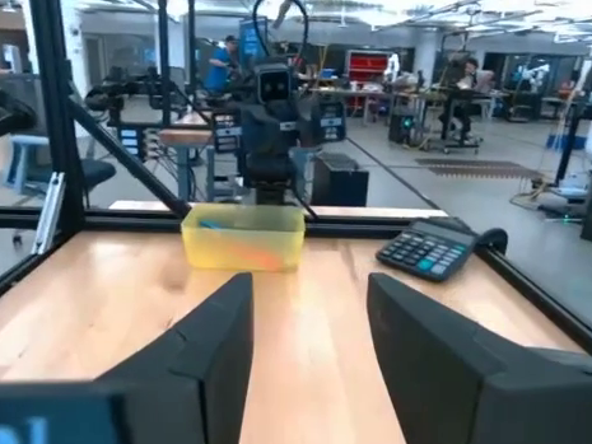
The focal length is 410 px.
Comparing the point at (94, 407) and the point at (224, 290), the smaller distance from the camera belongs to the point at (94, 407).
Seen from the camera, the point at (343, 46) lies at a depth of 4.98 meters.
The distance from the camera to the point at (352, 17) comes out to 4.88 meters.
